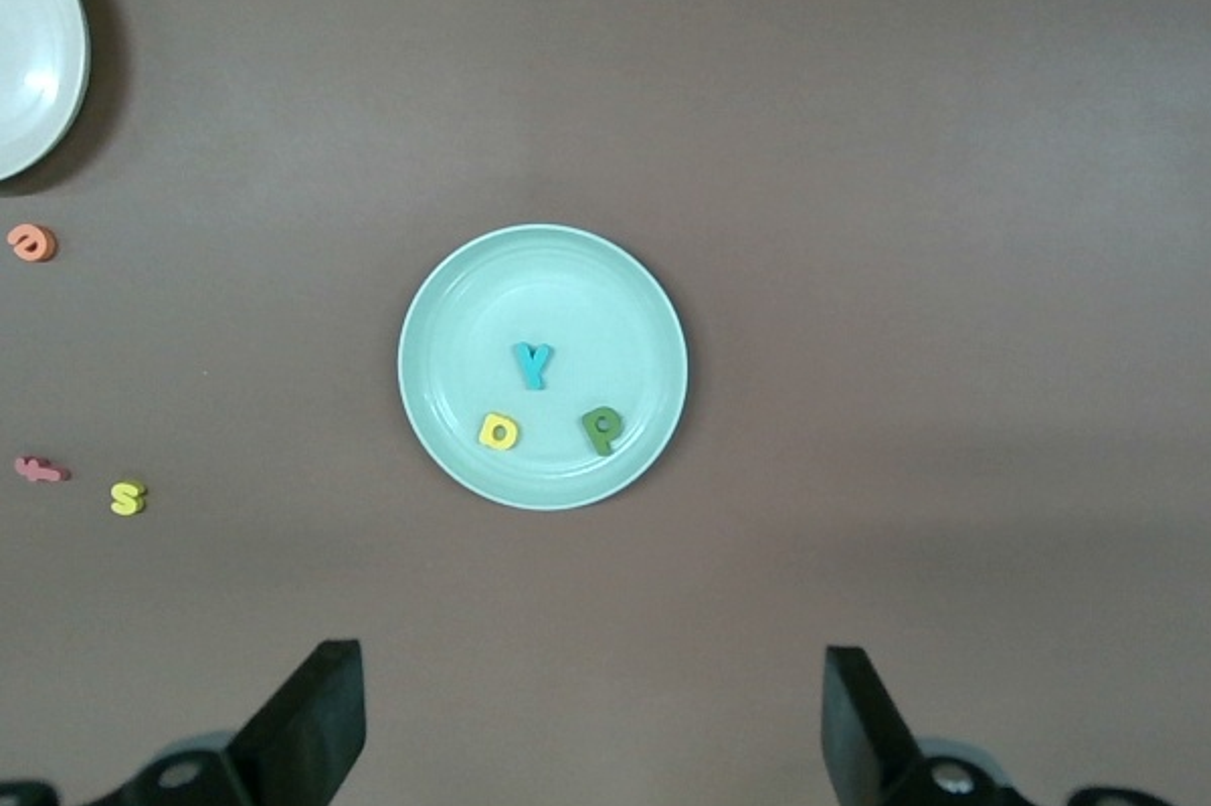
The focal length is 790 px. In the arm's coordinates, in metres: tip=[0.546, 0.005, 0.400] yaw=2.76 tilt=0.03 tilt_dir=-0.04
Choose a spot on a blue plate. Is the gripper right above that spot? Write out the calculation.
Blue plate: pixel (540, 427)
Spot straight below the gripper: (646, 393)
Gap right in the picture ≈ -0.076 m
Gap up in the picture ≈ -0.025 m
Picture right, in the arm's axes = (cos(yaw), sin(yaw)) = (cos(2.76), sin(2.76)) = (-0.928, 0.372)
Picture up, in the arm's axes = (-sin(yaw), cos(yaw)) = (-0.372, -0.928)
Move = gap right × picture right + gap up × picture up = -0.076 × (-0.928, 0.372) + (-0.025) × (-0.372, -0.928) = (0.080, -0.005) m
Target = tip + move = (0.546, 0.005) + (0.080, -0.005) = (0.626, 0.000) m
Distance to move = √(0.080² + (-0.005)²) = 0.080 m
Lined up (within 0.02 m)? 0.080 ≥ 0.02, so no
